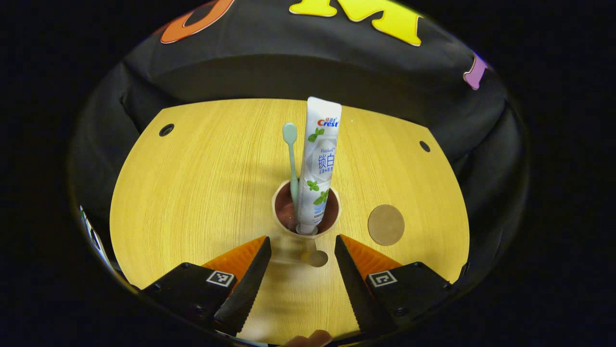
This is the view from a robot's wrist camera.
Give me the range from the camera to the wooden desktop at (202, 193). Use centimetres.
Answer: 25.5 cm
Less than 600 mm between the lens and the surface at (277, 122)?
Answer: yes
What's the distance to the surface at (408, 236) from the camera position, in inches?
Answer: 11.2 in
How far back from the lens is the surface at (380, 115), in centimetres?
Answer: 48.1 cm
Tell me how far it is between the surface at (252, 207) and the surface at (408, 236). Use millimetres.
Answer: 360 mm
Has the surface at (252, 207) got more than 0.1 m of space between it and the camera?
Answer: yes
